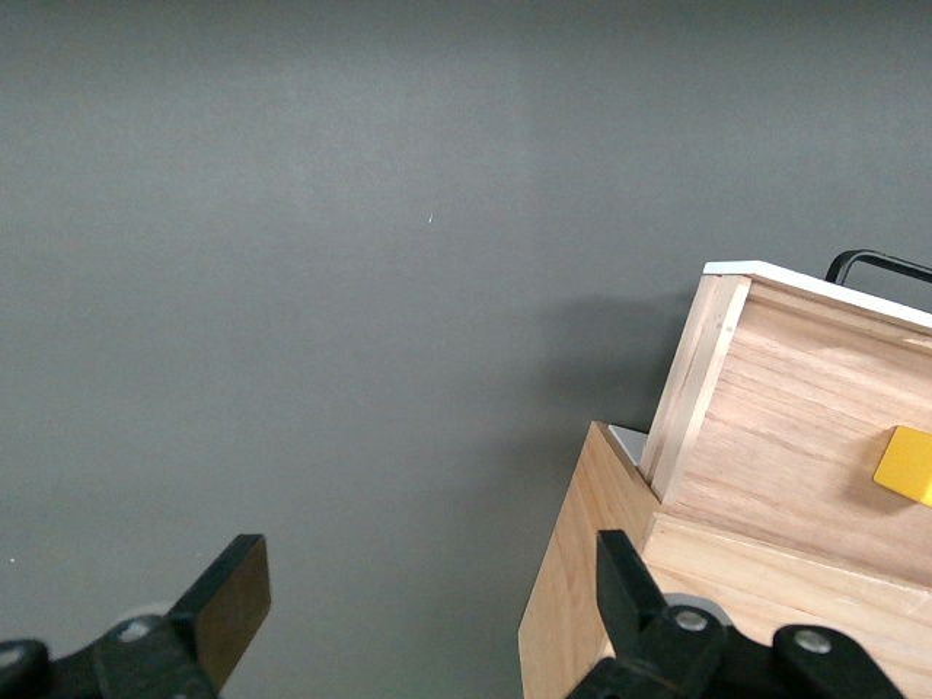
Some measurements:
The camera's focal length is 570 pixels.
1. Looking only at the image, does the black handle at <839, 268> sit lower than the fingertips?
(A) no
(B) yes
A
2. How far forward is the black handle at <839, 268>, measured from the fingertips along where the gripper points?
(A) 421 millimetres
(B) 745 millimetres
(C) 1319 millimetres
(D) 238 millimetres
D
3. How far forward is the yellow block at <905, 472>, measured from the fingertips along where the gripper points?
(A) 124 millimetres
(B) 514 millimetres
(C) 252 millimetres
C
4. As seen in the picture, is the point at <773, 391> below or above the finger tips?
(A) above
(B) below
A
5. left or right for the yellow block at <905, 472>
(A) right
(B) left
A
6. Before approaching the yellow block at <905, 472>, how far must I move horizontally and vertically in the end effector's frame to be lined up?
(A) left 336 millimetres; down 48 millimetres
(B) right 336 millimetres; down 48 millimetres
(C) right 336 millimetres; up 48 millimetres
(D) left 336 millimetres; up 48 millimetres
B
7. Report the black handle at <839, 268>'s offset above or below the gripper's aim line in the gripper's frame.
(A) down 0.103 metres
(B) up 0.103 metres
B
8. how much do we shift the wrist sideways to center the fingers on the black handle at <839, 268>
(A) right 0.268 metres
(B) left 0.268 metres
A
